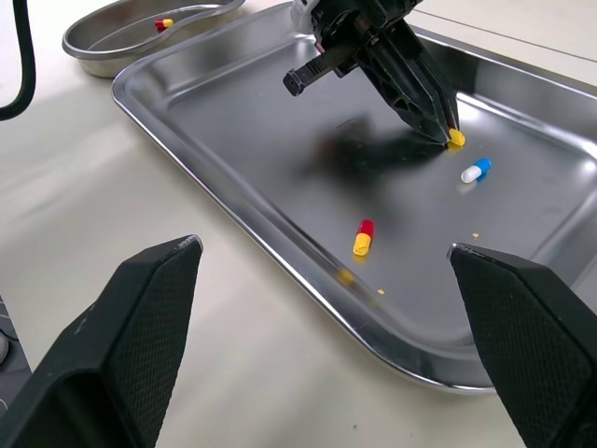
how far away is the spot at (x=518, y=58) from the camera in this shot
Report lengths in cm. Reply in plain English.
The spot at (x=518, y=58) sits about 28.0 cm away.
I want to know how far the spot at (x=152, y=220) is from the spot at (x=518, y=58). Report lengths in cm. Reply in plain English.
Around 29.4 cm, point to point.
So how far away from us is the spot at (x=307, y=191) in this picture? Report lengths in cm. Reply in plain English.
20.4 cm or so.
